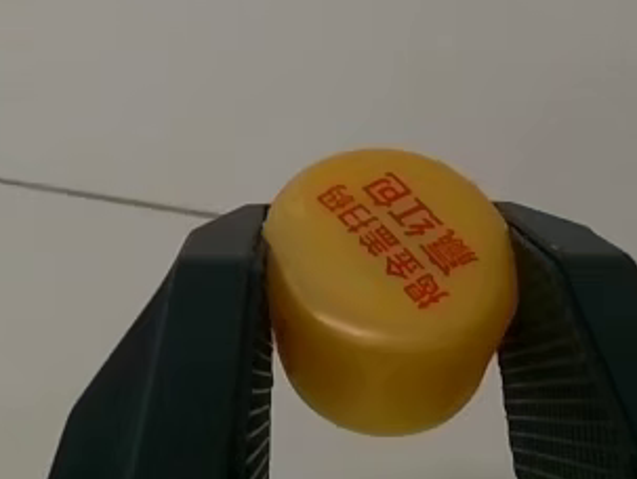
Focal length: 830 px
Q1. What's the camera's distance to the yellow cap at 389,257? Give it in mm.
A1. About 84 mm.

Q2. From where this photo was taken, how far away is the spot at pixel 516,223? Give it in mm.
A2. It's about 90 mm away.

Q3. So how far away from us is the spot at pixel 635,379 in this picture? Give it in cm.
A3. I'd say 6.7 cm.

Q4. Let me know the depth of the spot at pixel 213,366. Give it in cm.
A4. 6.7 cm.

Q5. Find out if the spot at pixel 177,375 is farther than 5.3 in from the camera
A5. no

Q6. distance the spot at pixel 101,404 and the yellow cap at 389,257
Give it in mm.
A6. Looks like 31 mm.

